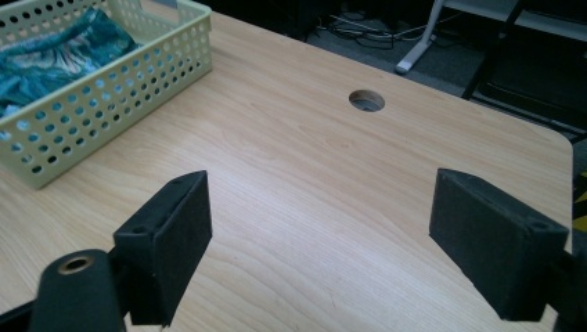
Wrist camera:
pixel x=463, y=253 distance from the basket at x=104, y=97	0.351 m
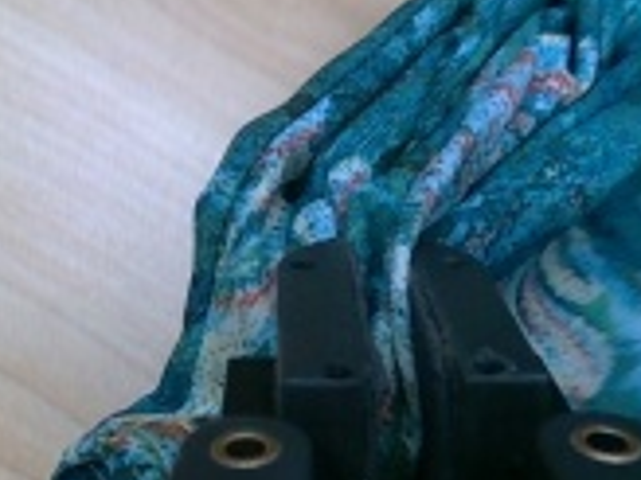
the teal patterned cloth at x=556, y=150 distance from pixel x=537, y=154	0.003 m
